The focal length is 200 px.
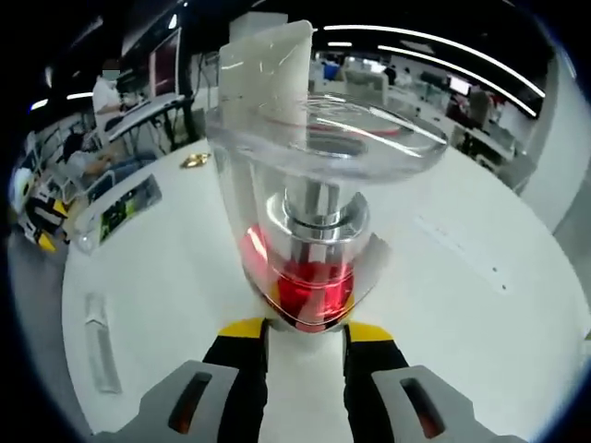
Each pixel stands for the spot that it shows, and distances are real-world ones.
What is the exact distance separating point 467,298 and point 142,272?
0.40 m

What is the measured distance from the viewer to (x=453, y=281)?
0.19m

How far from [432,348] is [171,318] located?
0.855 ft

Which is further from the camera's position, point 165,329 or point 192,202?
point 192,202

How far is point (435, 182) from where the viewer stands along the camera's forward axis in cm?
34.2

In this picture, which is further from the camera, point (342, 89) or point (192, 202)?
point (342, 89)

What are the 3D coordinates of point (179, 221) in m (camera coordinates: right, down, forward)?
(-0.181, -0.014, 0.234)

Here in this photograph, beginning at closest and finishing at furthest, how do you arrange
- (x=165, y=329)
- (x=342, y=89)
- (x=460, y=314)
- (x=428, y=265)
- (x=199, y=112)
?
(x=165, y=329) → (x=460, y=314) → (x=428, y=265) → (x=199, y=112) → (x=342, y=89)

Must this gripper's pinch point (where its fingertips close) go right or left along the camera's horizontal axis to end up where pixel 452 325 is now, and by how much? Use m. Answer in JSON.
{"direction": "right", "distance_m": 0.145}

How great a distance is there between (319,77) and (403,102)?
4.381 feet

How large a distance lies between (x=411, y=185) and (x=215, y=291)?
347 millimetres

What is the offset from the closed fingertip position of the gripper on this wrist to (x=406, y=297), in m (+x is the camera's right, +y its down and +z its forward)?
(0.092, 0.014, 0.049)

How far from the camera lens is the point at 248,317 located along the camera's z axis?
0.16 meters

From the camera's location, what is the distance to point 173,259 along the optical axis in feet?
0.63

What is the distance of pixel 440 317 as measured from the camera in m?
0.16

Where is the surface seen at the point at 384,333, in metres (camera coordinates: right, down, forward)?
(0.041, 0.054, 0.087)

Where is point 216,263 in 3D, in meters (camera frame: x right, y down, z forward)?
(-0.099, 0.035, 0.195)

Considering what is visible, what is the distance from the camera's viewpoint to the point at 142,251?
19.4 cm

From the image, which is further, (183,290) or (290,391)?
(183,290)

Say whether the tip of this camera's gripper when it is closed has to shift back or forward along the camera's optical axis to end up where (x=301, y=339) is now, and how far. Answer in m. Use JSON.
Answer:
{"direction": "forward", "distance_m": 0.021}

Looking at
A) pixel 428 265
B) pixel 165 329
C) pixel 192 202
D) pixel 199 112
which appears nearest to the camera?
pixel 165 329

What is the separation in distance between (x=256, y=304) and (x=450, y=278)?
226 millimetres

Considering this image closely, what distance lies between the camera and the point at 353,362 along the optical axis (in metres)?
0.07

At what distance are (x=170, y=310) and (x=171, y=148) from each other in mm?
1696

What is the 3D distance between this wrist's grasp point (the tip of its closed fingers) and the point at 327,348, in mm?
48

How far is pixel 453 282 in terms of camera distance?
0.611 ft

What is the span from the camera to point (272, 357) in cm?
13.6
